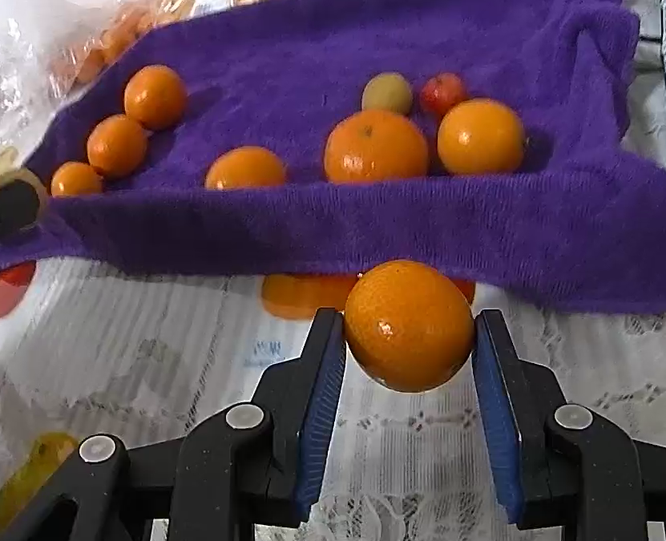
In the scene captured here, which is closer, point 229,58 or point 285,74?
point 285,74

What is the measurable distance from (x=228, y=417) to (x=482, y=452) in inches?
3.15

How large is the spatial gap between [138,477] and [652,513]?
8.3 cm

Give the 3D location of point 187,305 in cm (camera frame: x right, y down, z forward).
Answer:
(-6.2, 1.6, 20.4)

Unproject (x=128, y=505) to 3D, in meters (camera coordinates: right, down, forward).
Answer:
(-0.034, 0.039, 0.069)

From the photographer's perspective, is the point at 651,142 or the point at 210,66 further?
the point at 210,66

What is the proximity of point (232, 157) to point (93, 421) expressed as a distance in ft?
0.411

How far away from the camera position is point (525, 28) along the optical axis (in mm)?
237

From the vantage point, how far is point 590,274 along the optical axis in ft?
0.443

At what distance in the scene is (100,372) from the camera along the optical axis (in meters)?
0.195

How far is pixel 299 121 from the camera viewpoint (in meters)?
0.256

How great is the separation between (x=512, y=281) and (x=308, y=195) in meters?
0.074

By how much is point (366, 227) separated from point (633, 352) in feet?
0.315

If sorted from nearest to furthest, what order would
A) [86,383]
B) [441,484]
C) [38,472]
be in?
1. [441,484]
2. [38,472]
3. [86,383]

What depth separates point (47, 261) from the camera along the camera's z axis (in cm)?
26.0

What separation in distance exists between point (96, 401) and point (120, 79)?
25.7 cm

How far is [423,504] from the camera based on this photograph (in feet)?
0.414

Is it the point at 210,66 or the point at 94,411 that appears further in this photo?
the point at 210,66

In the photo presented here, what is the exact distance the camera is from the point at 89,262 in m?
0.245

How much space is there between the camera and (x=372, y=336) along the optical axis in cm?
11.1

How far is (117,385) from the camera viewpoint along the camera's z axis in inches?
7.40

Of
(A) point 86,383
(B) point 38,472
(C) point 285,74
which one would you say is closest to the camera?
(B) point 38,472

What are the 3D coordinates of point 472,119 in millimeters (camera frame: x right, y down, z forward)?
(51, -56, 172)
